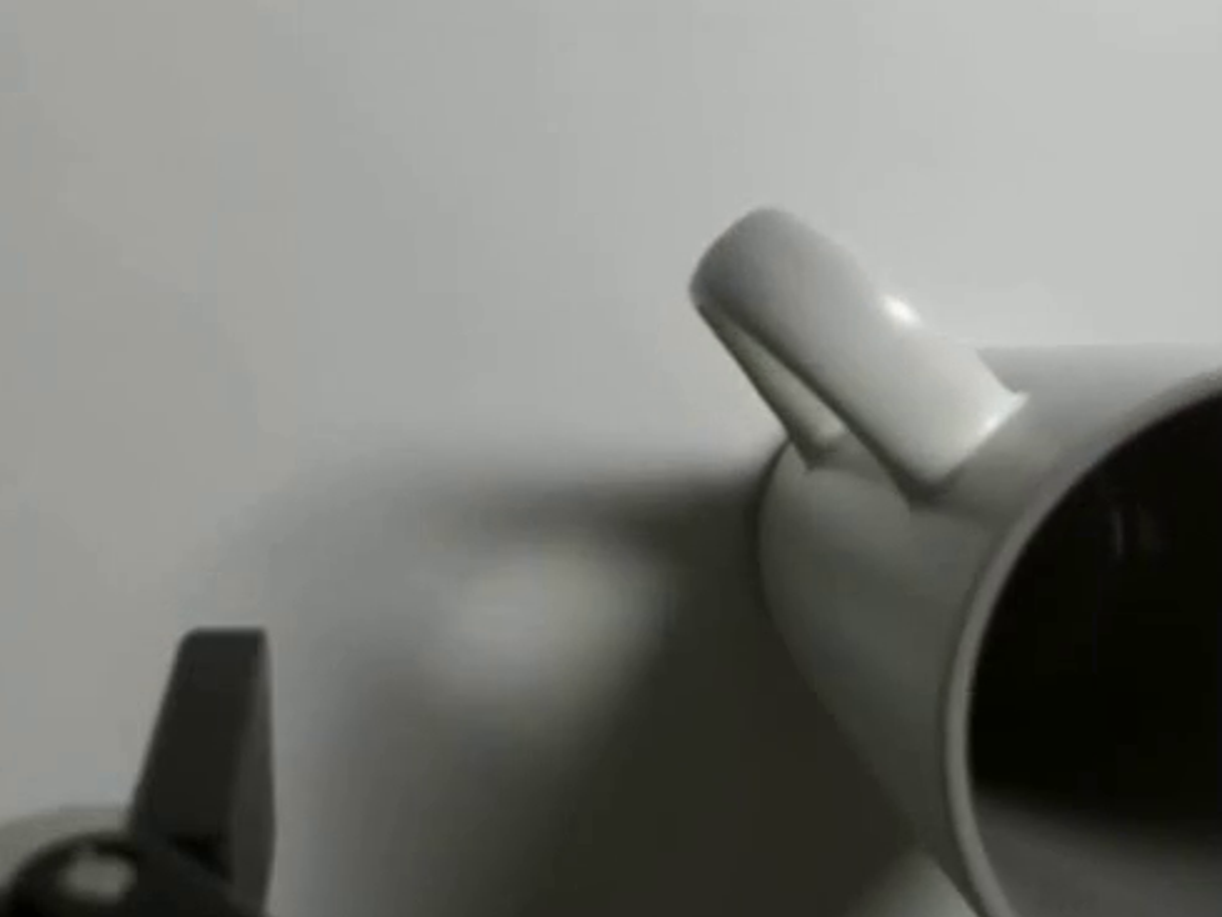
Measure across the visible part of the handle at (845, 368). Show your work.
Actual size ≈ 4.2 cm
Edge pixels: (705, 253), (960, 463)
Size in pixels = √((960 - 705)² + (463 - 253)²) = 330 px
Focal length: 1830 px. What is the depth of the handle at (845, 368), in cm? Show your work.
Depth = focal length · actual size / size in pixels = 1830 · 4.2 / 330 = 23.3 cm
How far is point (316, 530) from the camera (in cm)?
31.5
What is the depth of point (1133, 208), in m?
0.32
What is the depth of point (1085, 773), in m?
0.29
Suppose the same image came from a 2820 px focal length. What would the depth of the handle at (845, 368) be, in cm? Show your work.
Depth = focal length · actual size / size in pixels = 2820 · 4.2 / 330 = 35.9 cm
